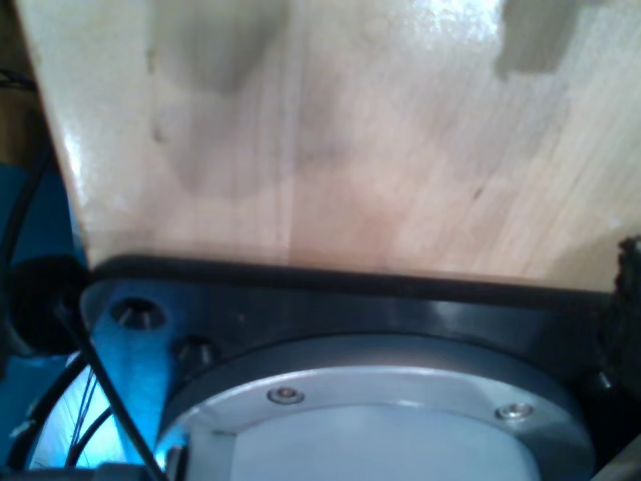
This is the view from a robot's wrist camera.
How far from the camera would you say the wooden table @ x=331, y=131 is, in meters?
0.104 meters
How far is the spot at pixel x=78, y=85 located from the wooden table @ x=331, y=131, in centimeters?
4.2 centimeters
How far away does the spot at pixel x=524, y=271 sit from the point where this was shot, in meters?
0.129 meters
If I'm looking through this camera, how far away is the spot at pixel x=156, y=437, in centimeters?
15.8 centimeters
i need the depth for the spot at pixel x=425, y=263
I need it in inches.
5.0 inches
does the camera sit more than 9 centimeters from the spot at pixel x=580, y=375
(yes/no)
yes
